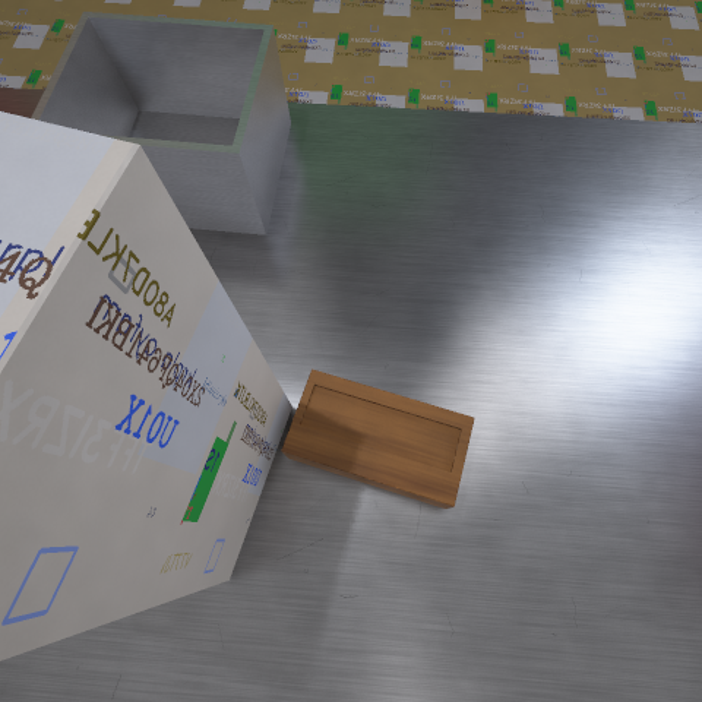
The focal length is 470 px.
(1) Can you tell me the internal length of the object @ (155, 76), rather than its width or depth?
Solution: Around 0.128 metres.
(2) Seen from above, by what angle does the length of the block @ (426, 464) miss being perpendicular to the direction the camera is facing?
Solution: Around 18 degrees.
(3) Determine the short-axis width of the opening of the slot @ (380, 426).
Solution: Around 0.027 metres.
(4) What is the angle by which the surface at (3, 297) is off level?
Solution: Around 0 degrees.
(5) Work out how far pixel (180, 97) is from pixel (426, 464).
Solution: Around 0.356 metres.
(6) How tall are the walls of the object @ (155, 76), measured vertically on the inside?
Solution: Around 0.079 metres.
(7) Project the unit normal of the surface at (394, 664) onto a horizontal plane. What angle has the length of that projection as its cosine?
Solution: Around 90 degrees.
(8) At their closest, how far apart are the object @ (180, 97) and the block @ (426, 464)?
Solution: Around 0.129 metres.
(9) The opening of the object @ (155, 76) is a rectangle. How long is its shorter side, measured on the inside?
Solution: Around 0.106 metres.
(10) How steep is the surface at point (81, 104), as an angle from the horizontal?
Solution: Around 90 degrees.
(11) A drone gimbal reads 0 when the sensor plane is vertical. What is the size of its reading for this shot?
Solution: Around 69 degrees.
